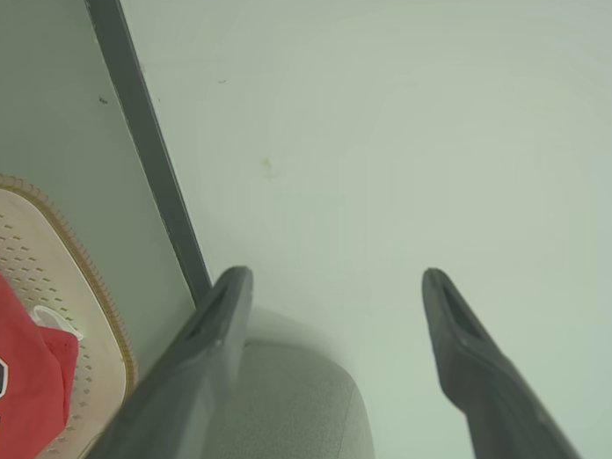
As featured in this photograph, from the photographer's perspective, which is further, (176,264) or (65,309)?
(176,264)

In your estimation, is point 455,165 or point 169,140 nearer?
point 455,165

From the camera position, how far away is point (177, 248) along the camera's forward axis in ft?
2.51

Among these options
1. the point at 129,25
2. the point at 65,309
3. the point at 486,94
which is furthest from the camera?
the point at 129,25

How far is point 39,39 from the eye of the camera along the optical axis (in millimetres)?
532

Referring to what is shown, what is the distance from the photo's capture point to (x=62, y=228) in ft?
1.25

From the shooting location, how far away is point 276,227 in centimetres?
69.7

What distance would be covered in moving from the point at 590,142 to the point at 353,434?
0.55 m

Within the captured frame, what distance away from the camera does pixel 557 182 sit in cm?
54.1

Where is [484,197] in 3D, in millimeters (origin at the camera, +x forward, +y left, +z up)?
(580, -248, 44)

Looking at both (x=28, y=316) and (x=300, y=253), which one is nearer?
(x=28, y=316)

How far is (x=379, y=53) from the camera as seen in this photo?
53.5 centimetres

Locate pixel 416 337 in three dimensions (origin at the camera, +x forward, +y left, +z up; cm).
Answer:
(72.2, -19.5, -18.9)

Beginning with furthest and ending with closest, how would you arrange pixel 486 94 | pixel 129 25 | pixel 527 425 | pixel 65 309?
pixel 129 25 > pixel 486 94 > pixel 65 309 > pixel 527 425

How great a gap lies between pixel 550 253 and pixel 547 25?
0.30m

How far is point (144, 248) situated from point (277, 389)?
31.9 centimetres

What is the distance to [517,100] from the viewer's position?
20.27 inches

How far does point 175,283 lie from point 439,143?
511mm

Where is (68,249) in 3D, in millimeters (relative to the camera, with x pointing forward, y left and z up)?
(396, 215, -19)

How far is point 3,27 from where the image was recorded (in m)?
0.49

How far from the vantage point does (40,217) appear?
37.3 cm

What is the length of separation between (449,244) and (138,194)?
490mm

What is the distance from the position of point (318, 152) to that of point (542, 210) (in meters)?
0.32
